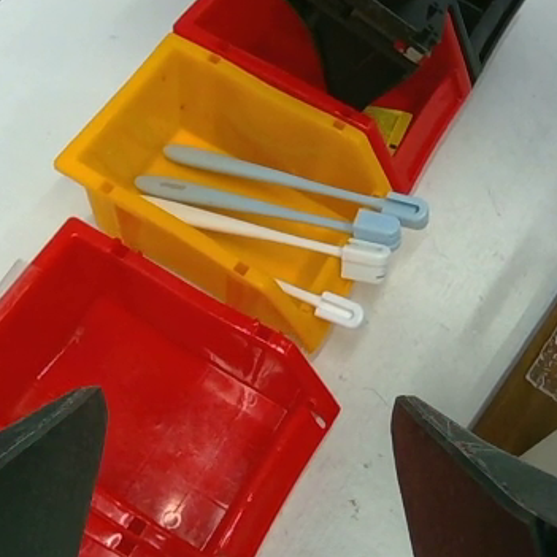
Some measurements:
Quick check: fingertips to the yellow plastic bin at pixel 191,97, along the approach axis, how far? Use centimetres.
approximately 30.0 cm
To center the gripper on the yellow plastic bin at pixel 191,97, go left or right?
left
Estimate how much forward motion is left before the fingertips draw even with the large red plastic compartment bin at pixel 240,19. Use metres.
approximately 0.368 m
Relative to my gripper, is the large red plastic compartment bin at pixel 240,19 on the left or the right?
left
